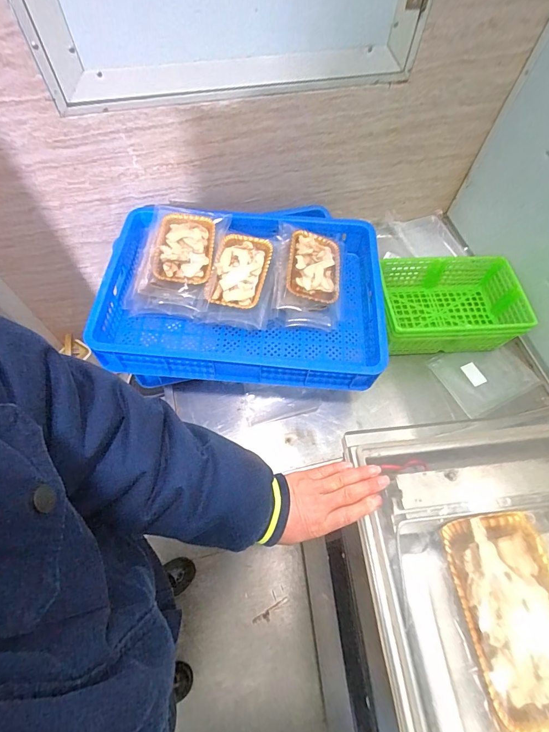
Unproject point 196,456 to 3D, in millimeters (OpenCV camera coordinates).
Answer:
(-75, 88, 365)

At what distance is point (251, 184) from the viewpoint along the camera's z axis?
985 millimetres

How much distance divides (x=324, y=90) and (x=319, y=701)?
1.510 meters

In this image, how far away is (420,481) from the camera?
1.512 ft

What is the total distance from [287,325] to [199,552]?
78.5cm

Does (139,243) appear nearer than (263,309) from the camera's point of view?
No

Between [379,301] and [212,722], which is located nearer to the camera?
[379,301]

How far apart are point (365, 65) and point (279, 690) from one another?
153.8cm

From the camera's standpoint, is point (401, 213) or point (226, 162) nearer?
point (226, 162)

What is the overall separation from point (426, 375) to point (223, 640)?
36.97 inches

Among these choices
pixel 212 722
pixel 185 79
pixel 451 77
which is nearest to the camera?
pixel 185 79

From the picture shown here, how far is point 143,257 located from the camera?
0.874 meters

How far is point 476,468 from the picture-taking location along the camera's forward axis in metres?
0.467

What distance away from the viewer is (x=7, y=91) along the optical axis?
690 mm

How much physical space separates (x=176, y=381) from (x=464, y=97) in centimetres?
95.5

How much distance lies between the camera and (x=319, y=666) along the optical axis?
3.430 feet

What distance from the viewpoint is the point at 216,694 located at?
102.9 cm

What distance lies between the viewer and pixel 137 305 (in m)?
0.832

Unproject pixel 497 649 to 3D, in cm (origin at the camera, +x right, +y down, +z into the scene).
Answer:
(23.2, 29.5, 39.1)

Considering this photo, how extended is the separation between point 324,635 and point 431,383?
0.778 metres

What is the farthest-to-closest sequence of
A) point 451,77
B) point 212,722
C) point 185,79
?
point 212,722
point 451,77
point 185,79

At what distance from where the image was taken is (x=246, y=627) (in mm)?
1100

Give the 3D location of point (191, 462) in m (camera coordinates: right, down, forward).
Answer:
(-0.078, 0.092, 0.358)
